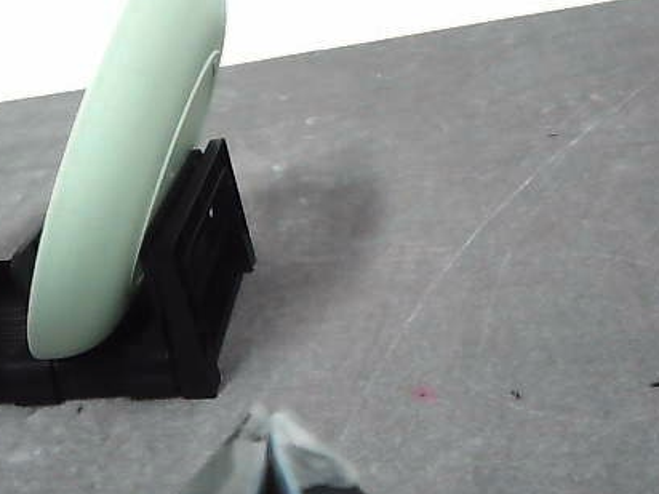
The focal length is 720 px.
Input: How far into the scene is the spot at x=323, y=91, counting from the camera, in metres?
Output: 0.646 metres
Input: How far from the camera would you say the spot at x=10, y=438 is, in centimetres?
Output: 31.9 centimetres
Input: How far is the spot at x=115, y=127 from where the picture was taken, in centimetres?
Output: 23.9 centimetres
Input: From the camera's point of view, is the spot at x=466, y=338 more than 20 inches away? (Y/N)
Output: N
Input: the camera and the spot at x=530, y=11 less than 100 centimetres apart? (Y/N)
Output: Y
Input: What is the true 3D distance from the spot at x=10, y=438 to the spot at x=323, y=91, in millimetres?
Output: 422 millimetres
